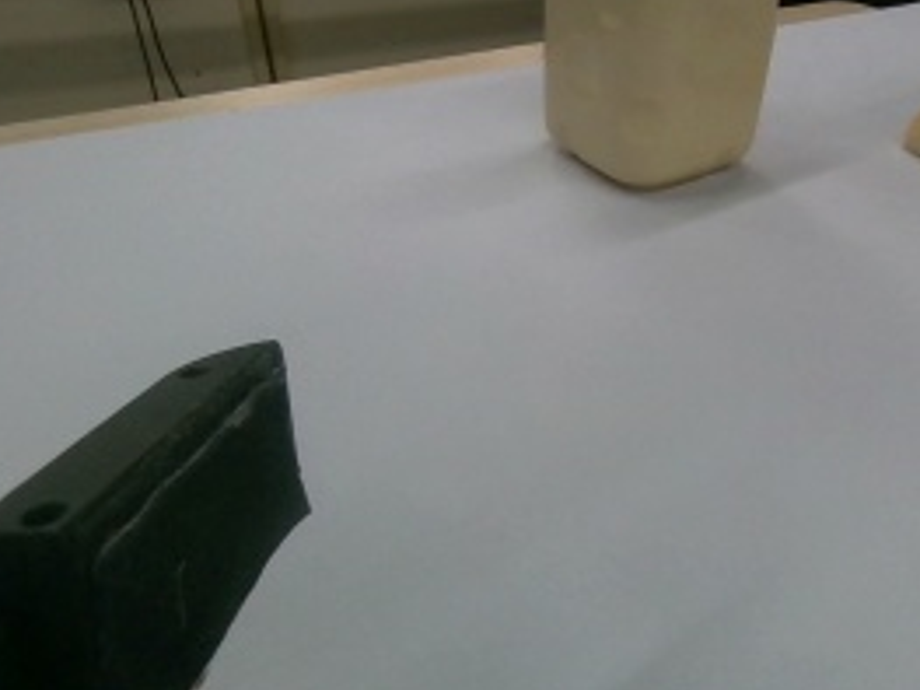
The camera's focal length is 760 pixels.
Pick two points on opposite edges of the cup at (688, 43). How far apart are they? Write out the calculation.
Physical size ≈ 9.6 cm
Endpoints: (547, 43), (771, 43)
Size in the image = 771 - 547 = 224 px
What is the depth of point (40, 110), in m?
1.231
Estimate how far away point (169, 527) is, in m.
0.066
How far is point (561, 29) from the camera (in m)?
0.326
